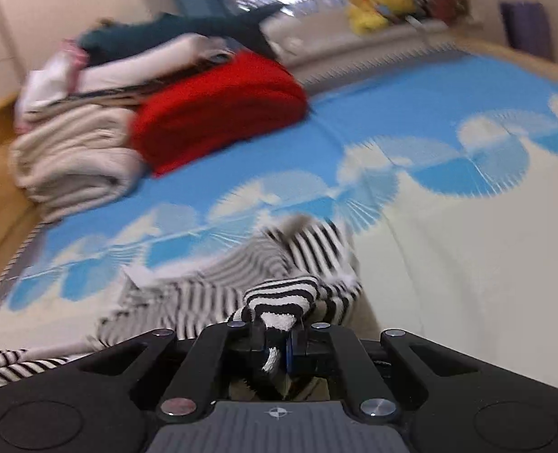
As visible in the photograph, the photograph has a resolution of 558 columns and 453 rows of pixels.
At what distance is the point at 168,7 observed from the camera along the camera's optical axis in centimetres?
154.4

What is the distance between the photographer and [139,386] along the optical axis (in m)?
0.063

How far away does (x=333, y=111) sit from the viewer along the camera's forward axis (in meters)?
1.041

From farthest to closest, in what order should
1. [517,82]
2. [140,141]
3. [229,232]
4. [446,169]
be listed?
1. [140,141]
2. [517,82]
3. [229,232]
4. [446,169]

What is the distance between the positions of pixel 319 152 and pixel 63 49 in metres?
1.100

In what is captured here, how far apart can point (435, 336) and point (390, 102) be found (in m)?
0.812

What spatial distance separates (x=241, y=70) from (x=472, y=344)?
1.003 metres

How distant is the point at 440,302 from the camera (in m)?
0.381

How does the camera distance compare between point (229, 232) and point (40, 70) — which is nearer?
point (229, 232)

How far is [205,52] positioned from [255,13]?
0.724 ft

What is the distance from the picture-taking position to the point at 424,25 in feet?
4.215

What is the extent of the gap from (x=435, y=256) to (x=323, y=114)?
0.737 metres

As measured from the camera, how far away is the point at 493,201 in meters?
0.478

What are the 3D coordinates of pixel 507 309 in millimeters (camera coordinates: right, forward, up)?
(275, 331, -99)

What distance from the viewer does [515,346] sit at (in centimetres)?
29.1

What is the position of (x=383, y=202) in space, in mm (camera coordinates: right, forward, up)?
(187, 585, 44)

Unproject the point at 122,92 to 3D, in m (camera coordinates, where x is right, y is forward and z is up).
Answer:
(-0.556, 1.051, 0.479)

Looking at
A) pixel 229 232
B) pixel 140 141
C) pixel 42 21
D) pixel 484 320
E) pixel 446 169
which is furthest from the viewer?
pixel 42 21

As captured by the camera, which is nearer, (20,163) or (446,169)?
(446,169)

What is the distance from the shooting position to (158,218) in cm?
85.8

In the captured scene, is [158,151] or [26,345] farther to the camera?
[158,151]

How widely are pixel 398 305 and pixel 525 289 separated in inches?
6.81

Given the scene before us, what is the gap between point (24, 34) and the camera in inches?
47.58
